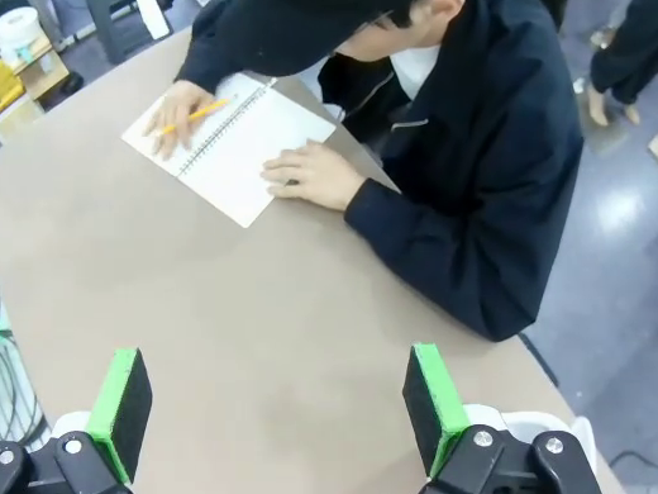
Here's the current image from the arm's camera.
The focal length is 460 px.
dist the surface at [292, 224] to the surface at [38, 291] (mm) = 424
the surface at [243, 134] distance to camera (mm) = 717
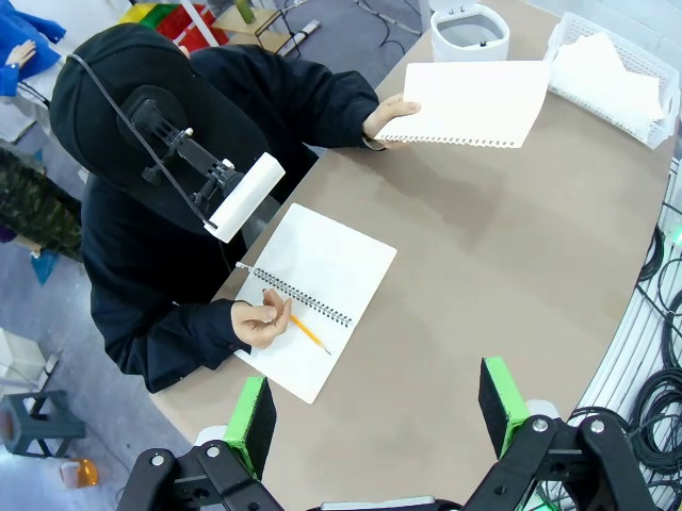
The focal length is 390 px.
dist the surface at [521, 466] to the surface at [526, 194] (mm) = 691
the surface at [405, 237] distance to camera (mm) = 641
